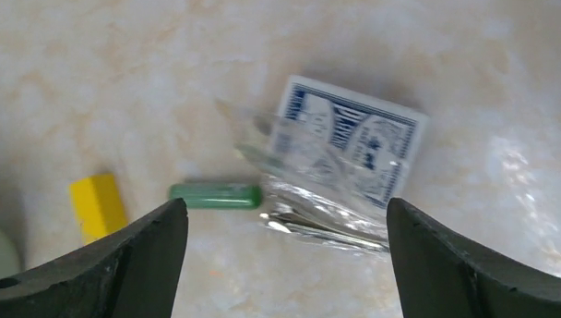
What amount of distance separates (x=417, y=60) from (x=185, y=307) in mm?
248

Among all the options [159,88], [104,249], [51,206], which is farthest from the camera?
[51,206]

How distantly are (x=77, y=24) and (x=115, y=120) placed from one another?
91mm

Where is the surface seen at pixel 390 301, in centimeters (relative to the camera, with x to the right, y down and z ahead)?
(7.2, 9.2, 25.6)

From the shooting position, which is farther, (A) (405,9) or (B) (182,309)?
(B) (182,309)

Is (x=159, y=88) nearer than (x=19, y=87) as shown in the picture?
Yes

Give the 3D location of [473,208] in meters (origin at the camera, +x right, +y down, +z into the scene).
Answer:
(0.116, 0.030, 0.234)

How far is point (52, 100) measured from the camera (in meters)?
0.357

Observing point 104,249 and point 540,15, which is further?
point 540,15

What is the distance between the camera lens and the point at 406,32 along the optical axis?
0.244m

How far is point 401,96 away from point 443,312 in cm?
17.5

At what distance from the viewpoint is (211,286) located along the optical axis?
1.002 ft

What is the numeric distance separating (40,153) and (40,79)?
6.7cm

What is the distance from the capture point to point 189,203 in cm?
28.9

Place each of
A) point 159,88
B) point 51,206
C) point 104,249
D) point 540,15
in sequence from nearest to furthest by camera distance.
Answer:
point 104,249, point 540,15, point 159,88, point 51,206

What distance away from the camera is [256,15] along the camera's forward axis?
281 mm

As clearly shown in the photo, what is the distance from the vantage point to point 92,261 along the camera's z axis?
9.0 centimetres

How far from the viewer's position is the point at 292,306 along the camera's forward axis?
0.923ft

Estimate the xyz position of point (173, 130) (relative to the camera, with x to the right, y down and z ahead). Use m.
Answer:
(-0.082, -0.022, 0.311)

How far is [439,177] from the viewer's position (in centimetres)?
24.1

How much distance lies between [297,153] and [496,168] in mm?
120

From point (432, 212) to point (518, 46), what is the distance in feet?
0.357

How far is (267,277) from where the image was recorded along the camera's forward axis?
28.8cm
